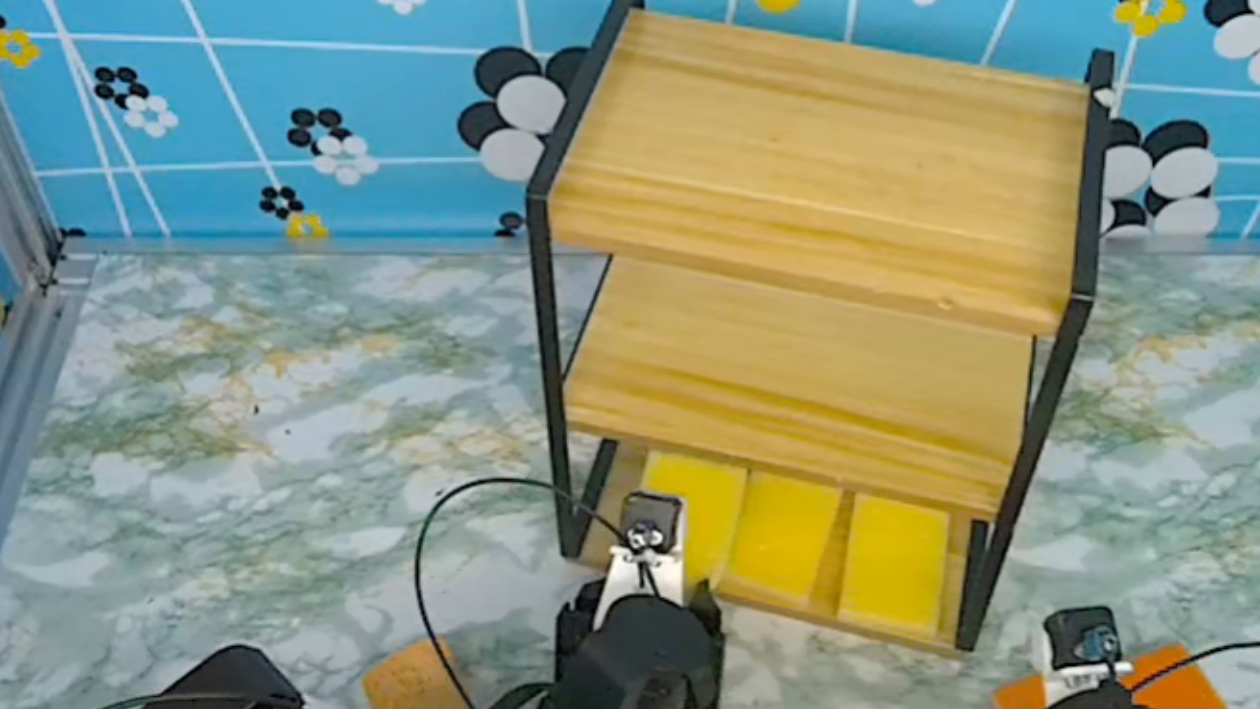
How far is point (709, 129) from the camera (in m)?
0.82
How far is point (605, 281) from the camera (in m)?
0.97
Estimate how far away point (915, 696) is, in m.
0.96
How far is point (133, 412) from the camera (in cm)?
112.2
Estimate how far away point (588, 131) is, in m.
0.82
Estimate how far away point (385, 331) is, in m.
1.18
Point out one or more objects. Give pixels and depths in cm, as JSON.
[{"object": "wooden three-tier shelf black frame", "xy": [761, 254], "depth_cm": 75.2}]
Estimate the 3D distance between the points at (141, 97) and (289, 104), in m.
0.12
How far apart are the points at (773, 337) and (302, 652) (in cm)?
39.3
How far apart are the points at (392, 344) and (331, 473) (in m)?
0.13
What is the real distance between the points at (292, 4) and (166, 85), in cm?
13.9
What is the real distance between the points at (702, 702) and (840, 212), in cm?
27.2
